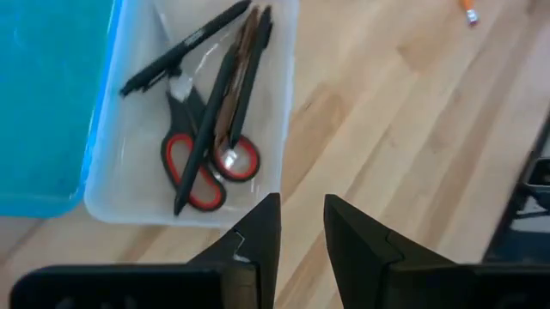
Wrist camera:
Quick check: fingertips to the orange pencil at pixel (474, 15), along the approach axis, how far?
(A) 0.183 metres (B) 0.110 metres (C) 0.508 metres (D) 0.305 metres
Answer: D
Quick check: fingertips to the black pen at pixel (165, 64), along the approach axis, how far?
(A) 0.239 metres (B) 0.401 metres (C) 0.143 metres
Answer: C
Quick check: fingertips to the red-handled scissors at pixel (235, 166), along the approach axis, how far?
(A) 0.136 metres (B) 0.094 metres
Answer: A
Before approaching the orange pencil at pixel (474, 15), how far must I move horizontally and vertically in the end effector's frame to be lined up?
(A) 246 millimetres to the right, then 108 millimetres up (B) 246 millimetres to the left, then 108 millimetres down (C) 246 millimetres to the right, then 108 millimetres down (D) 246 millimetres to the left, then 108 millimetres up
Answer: A
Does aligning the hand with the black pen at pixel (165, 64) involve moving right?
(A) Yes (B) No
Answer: B
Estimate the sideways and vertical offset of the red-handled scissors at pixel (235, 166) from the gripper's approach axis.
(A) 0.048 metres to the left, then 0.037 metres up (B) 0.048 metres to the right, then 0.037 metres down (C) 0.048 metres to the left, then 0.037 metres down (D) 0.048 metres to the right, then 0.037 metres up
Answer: C
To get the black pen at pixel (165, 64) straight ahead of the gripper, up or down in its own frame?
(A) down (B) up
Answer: B
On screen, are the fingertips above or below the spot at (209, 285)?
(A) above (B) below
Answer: A
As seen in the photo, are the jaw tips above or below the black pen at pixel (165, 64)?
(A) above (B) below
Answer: B
